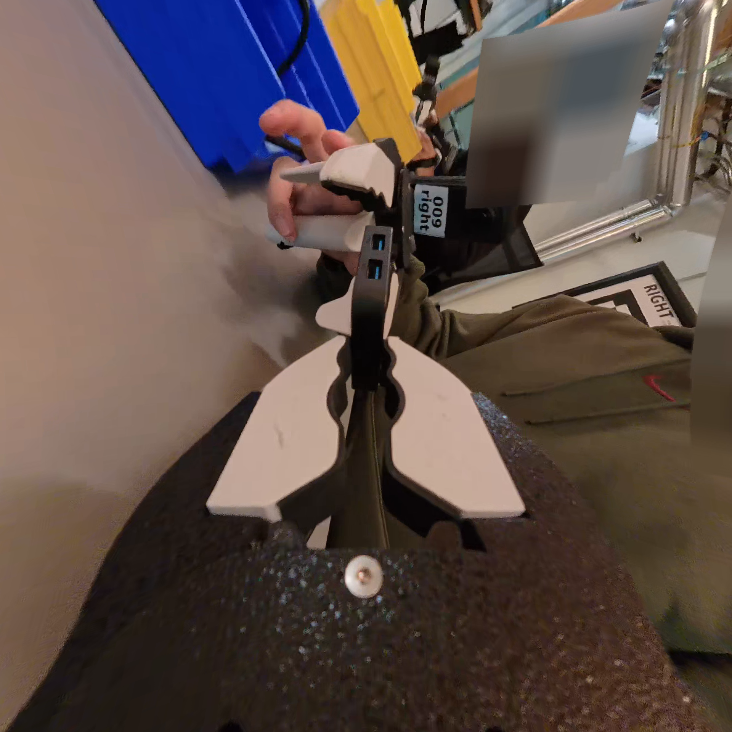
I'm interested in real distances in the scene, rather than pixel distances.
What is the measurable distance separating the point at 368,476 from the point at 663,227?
4.370 metres

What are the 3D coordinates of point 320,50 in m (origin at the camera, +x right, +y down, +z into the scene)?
(-0.053, -0.363, 0.353)

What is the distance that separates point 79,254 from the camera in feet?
0.575

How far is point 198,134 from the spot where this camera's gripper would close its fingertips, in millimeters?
256

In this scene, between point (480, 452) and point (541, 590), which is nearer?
point (541, 590)

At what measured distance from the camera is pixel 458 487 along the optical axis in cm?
6.7

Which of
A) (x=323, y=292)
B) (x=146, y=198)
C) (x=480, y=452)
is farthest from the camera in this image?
(x=323, y=292)

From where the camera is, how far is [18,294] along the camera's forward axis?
5.86 inches

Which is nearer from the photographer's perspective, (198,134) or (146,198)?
(146,198)

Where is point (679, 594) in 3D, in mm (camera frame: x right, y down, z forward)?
(215, 157, 210)

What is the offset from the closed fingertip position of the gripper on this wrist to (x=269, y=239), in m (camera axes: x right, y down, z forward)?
(-0.094, -0.114, 0.159)

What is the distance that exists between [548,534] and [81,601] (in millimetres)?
199

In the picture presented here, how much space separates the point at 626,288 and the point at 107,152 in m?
0.908

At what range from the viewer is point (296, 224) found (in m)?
0.242

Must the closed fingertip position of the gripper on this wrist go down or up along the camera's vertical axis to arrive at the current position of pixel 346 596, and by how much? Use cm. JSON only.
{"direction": "down", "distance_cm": 4.6}

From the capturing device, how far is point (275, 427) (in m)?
0.081

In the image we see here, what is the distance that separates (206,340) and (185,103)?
0.192m

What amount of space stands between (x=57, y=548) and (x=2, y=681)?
0.044 m

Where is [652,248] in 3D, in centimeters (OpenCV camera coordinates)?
(283.3, -116.7, 303.7)

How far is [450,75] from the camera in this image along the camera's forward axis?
3.670 m

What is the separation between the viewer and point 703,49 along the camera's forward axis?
221.1cm

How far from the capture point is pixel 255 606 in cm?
4.6

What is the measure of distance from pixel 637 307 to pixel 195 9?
85.0cm

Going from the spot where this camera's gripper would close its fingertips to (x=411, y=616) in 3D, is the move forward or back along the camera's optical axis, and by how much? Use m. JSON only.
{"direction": "back", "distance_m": 0.098}

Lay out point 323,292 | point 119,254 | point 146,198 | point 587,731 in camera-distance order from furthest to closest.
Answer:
point 323,292, point 146,198, point 119,254, point 587,731

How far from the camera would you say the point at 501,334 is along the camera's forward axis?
0.417m

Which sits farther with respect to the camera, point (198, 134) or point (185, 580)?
point (198, 134)
